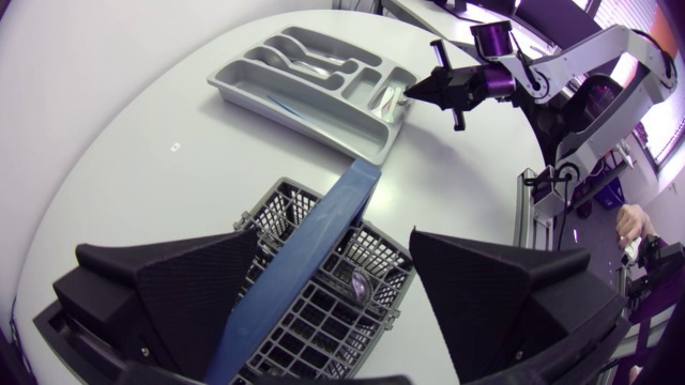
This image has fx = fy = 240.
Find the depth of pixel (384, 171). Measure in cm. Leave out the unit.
38.2
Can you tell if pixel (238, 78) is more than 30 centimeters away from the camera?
Yes
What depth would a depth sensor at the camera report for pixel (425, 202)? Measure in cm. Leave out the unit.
35.9
